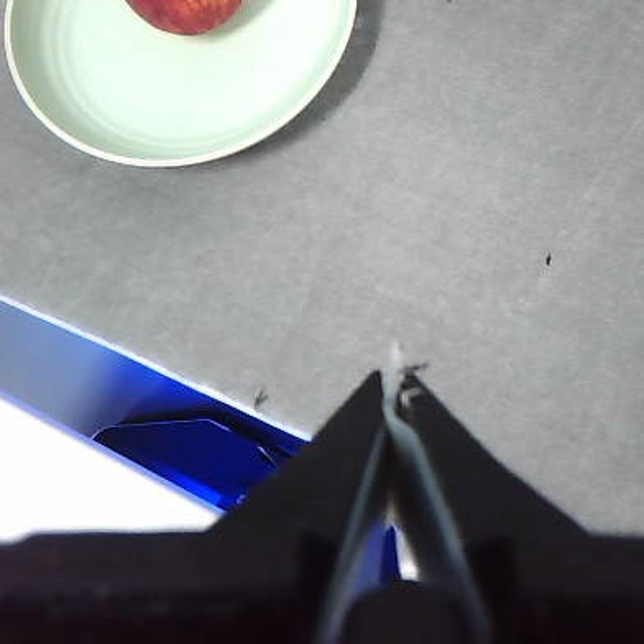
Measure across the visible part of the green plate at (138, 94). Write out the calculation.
True size ~ 19.5 cm
Edges: (7, 10), (354, 10)
Size in pixels = 354 - 7 = 347 px
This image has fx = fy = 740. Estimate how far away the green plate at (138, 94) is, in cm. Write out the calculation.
Distance = focal length * true size / size in pixels = 740 * 19.5 / 347 = 41.6 cm
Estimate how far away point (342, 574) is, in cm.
8.0
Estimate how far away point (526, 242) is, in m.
0.386
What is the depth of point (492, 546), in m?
0.066
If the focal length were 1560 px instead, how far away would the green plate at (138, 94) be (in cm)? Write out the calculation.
Distance = focal length * true size / size in pixels = 1560 * 19.5 / 347 = 87.7 cm
